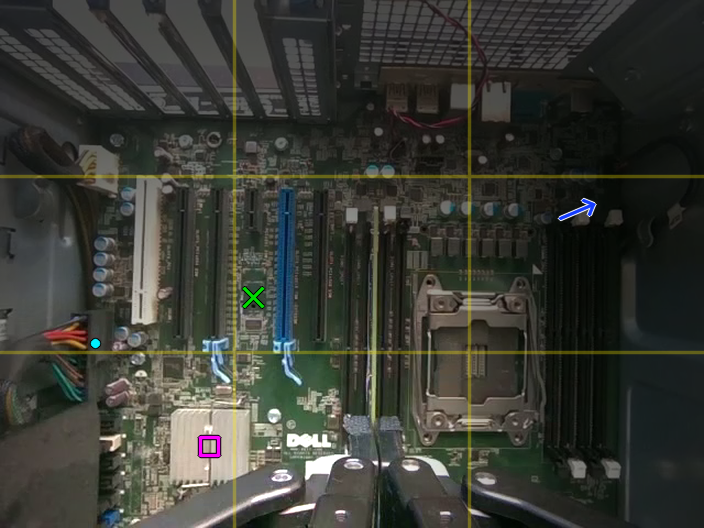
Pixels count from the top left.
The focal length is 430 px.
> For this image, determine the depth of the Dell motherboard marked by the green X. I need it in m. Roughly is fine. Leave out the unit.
0.26
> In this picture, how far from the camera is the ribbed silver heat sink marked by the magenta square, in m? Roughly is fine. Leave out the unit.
0.25
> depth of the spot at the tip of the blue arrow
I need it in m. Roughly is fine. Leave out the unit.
0.27
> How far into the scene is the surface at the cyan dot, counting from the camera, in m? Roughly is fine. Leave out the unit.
0.24
